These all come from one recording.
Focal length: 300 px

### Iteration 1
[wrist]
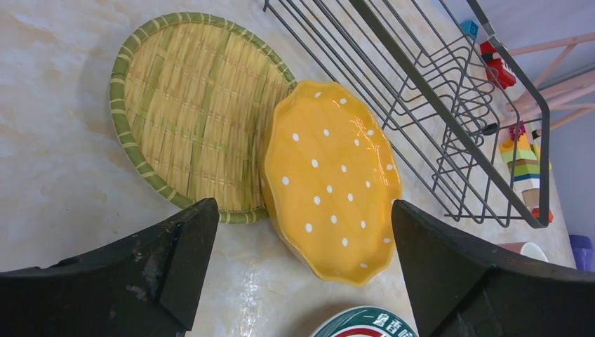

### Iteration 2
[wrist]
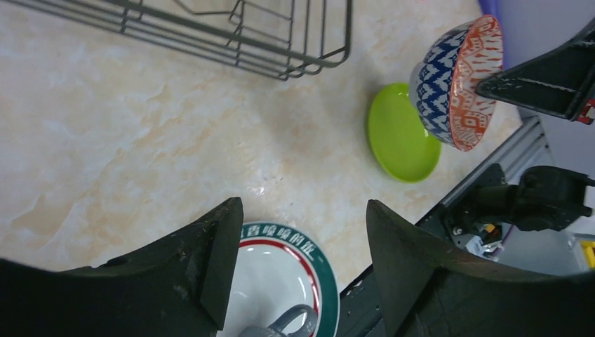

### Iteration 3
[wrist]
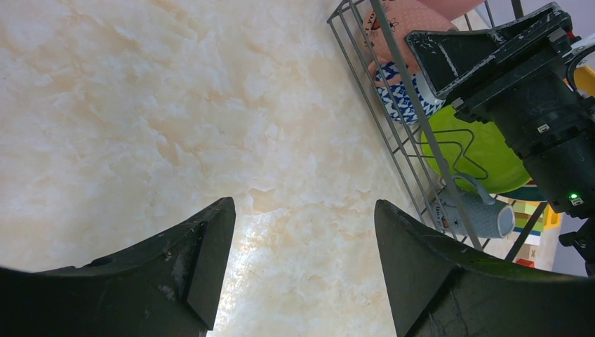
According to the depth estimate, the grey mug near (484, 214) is 0.405 m from the camera.
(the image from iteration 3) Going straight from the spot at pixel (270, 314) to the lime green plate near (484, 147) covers 0.345 m.
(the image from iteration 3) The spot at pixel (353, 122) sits 0.406 m from the camera.
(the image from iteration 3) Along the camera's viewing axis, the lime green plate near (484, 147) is 0.399 m out.
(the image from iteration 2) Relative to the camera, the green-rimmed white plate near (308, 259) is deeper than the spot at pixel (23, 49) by 0.097 m.
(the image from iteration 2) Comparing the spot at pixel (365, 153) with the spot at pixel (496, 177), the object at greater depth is the spot at pixel (496, 177).
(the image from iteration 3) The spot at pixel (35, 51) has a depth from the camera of 0.241 m.
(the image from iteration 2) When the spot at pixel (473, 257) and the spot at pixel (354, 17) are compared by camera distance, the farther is the spot at pixel (354, 17).
